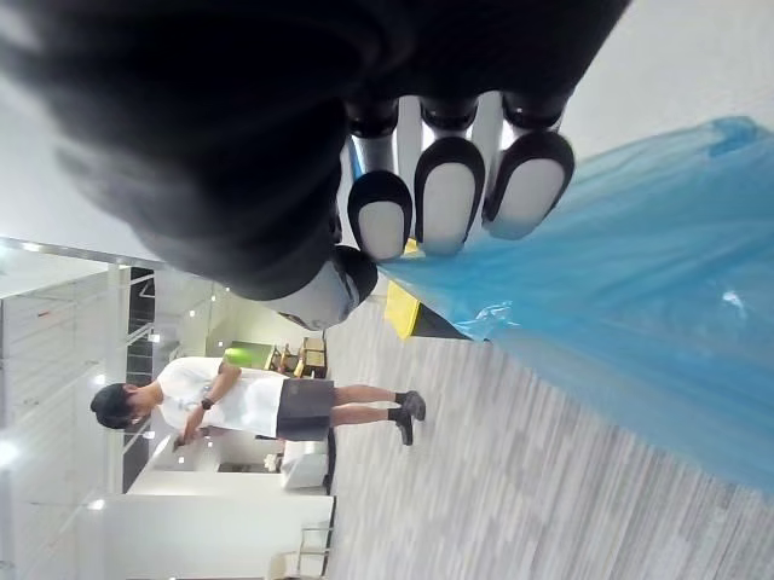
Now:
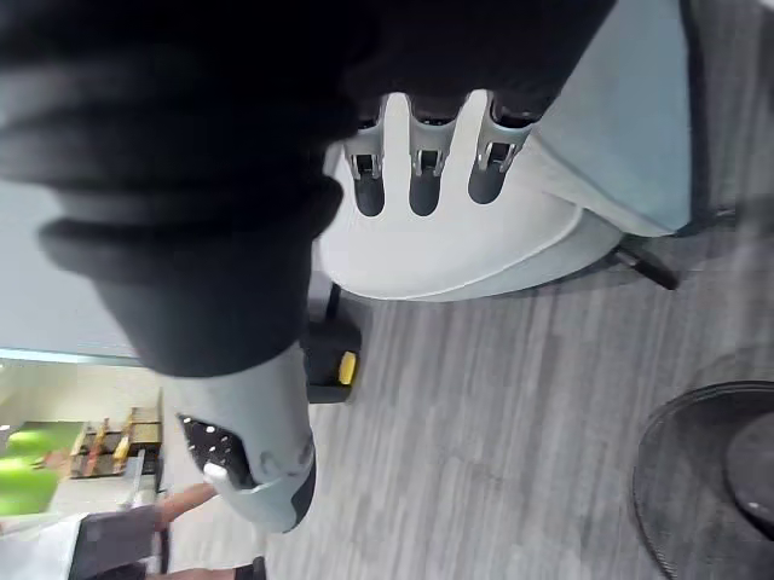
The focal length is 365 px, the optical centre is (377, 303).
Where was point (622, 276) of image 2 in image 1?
out of view
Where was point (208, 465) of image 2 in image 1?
moved
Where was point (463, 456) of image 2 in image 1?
hidden
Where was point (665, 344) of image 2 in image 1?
out of view
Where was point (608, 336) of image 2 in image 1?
out of view
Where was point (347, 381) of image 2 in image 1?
hidden
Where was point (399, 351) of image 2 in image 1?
hidden
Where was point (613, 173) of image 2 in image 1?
out of view
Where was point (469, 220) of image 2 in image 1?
[729, 57]
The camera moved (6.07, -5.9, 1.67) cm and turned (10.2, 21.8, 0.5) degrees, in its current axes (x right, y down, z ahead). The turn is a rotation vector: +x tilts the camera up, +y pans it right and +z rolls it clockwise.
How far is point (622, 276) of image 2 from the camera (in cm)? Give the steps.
In image 1: out of view, so can't triangulate
Estimated depth ≈ 65.5 cm
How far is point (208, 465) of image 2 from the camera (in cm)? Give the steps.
In image 1: it moved, so can't triangulate
Estimated depth ≈ 9.1 cm
